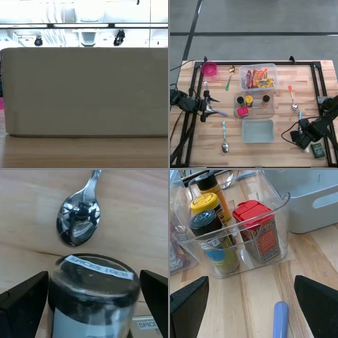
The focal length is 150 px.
To get the tool pointing straight at the purple handle seen at [281, 314], which way do I go and by how much? Reply in plain English.

Lining up the fingers on the purple handle seen at [281, 314] means moving them 46 mm right and 85 mm down.

Is the gripper going to be short of the purple handle seen at [281, 314] even after moving 100 mm in the direction it points?

No

